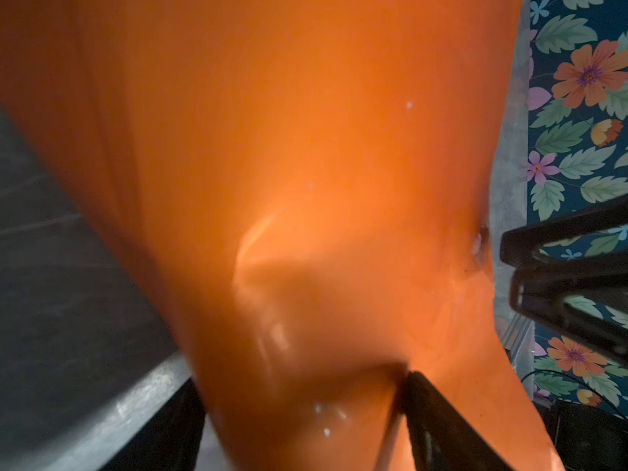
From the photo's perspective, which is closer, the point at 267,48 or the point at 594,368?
the point at 267,48

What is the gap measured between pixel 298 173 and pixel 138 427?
0.12 m

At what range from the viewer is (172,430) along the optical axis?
0.06 meters

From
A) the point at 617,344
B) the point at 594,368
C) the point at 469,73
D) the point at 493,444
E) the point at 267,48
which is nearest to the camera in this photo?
the point at 267,48

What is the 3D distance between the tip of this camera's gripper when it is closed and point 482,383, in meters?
0.09

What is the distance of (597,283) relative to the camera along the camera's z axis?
0.279 ft

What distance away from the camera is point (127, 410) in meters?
0.10

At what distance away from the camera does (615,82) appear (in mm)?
432

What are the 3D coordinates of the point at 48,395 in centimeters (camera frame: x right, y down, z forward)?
(-8.8, 4.9, 8.4)

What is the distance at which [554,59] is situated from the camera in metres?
0.47

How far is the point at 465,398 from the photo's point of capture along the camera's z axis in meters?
0.11

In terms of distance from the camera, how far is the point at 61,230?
0.08m

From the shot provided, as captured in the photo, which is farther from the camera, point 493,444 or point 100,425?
point 493,444

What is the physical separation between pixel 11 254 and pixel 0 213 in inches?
0.45

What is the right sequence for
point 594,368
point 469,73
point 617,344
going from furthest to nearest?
point 594,368 > point 617,344 > point 469,73

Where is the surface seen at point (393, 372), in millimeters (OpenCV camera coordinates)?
(26, 42, 86)

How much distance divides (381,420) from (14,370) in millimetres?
115

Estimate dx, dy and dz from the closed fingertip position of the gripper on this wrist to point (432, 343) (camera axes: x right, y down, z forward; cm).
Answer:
(4.8, -1.3, 0.7)

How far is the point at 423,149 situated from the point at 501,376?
12.4 centimetres

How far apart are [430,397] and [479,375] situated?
5.8 cm

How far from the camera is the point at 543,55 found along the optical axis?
47.8 centimetres

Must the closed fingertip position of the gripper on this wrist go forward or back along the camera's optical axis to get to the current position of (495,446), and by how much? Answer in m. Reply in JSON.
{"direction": "forward", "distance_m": 0.022}

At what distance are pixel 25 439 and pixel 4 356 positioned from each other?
2.7cm

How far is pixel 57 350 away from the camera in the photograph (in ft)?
0.28

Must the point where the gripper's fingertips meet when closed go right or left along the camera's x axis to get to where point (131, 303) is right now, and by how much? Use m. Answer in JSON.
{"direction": "left", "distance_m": 0.066}

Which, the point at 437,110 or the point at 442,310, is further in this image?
the point at 442,310

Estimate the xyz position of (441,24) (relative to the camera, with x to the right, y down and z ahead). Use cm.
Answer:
(2.9, -4.5, 6.1)
